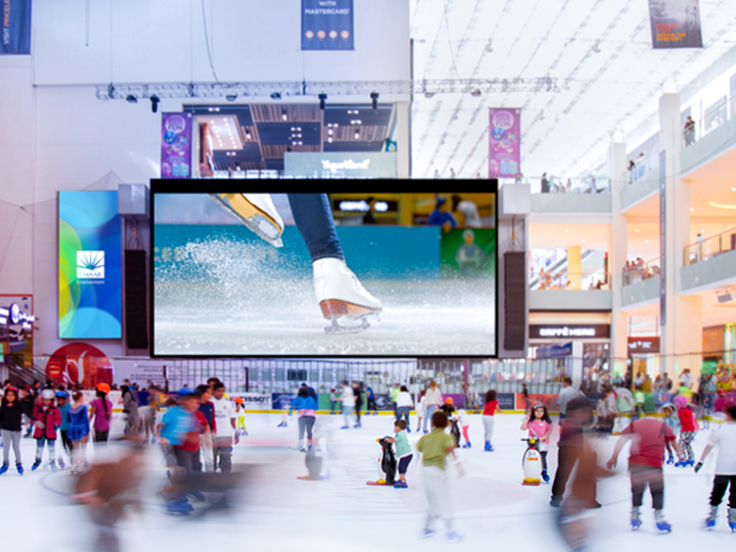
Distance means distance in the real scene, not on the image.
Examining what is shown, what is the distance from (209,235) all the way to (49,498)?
1464 centimetres

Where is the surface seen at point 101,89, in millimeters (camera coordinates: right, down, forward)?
(-10282, -7194, 30523)

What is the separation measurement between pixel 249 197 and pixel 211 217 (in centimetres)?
132

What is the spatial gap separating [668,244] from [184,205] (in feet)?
56.8

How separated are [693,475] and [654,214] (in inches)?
918

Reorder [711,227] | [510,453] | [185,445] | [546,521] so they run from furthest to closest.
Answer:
[711,227]
[510,453]
[546,521]
[185,445]

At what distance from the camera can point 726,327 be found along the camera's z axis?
4255 cm

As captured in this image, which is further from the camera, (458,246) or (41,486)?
(458,246)

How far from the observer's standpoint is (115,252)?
1141 inches

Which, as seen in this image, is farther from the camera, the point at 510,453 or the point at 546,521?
the point at 510,453

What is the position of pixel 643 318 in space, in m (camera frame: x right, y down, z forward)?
(17.95, 2.75, 53.44)

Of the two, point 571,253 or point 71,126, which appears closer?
point 71,126

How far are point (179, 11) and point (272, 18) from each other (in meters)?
3.67

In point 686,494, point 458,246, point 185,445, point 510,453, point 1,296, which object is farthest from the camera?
point 1,296

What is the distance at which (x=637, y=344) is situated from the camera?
44.8m

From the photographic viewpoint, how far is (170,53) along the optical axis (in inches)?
1198

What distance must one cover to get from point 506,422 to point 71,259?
16.5m

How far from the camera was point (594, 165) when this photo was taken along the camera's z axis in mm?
50132

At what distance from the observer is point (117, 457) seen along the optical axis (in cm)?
521

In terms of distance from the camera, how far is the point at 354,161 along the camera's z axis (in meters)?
26.7

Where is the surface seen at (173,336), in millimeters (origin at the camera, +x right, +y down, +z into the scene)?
(-5979, 1847, 24468)

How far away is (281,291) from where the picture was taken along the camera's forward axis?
947 inches

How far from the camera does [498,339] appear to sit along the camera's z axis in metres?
25.5
